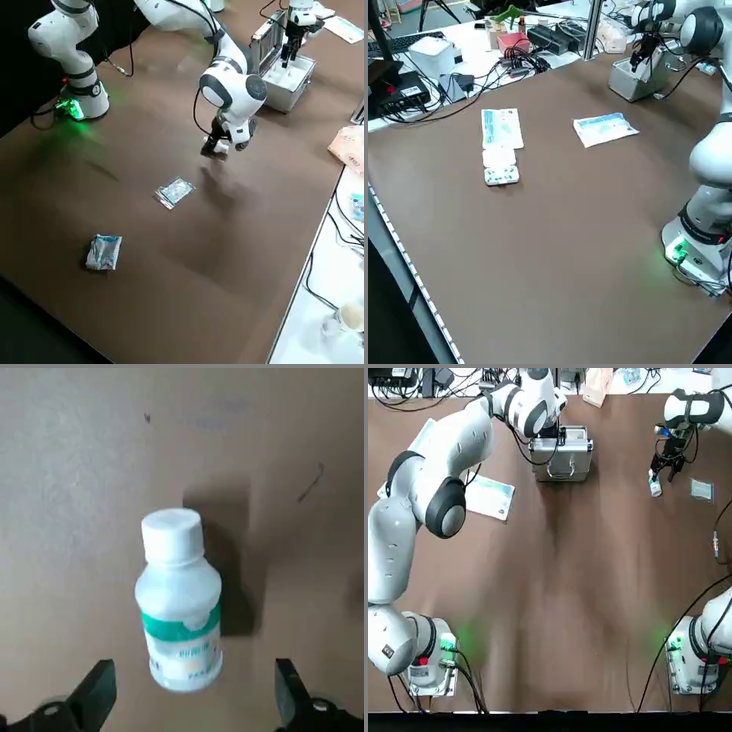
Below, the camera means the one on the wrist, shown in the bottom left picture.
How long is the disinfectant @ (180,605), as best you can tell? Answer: It measures roughly 10.4 cm.
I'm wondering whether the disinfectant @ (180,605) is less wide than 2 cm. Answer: No
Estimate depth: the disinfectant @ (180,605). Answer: The depth is 14.8 cm.
